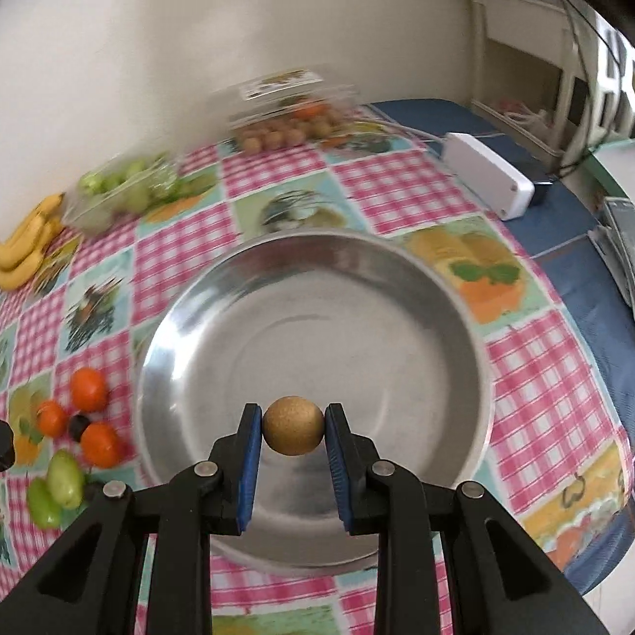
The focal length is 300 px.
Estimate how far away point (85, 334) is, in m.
0.271
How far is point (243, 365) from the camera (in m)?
0.218
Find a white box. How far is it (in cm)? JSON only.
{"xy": [487, 176], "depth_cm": 22.3}
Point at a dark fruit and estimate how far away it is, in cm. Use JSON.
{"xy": [79, 426], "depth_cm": 20.2}
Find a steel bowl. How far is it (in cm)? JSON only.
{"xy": [316, 337], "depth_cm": 21.6}
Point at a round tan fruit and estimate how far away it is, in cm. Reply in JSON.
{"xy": [294, 426], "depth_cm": 11.0}
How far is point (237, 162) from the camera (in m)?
0.358
